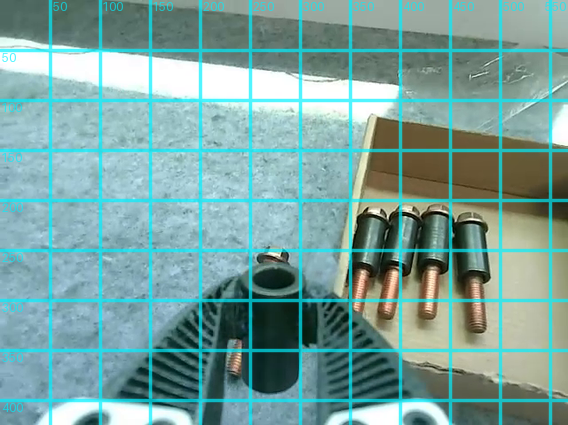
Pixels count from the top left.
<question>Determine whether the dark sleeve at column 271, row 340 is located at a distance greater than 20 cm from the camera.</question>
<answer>no</answer>
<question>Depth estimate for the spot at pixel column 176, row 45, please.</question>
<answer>40.2 cm</answer>
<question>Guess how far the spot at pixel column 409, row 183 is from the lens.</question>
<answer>29.1 cm</answer>
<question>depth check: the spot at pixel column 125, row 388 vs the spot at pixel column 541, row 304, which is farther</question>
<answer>the spot at pixel column 541, row 304</answer>
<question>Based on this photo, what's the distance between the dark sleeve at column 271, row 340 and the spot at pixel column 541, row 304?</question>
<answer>19.3 cm</answer>
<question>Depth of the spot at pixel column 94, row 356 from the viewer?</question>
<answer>21.3 cm</answer>
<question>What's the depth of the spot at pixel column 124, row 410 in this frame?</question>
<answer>7.0 cm</answer>
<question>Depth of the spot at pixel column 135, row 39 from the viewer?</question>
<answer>40.8 cm</answer>
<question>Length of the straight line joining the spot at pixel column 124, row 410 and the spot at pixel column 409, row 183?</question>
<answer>25.4 cm</answer>
